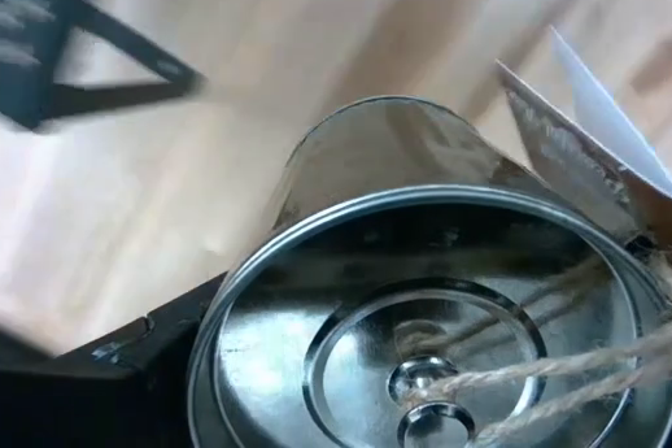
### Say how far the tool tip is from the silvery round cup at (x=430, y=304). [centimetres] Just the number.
3.4

